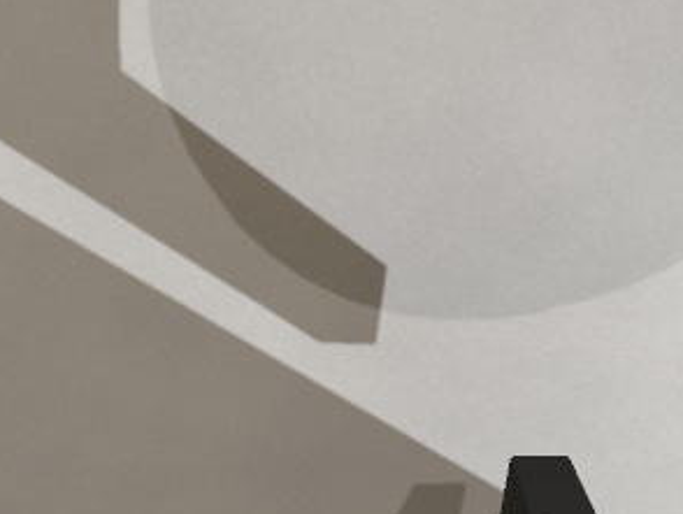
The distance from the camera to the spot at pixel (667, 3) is thirteen centimetres.
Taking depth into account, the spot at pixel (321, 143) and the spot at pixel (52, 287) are four centimetres apart.
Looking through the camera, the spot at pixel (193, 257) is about fourteen centimetres away.
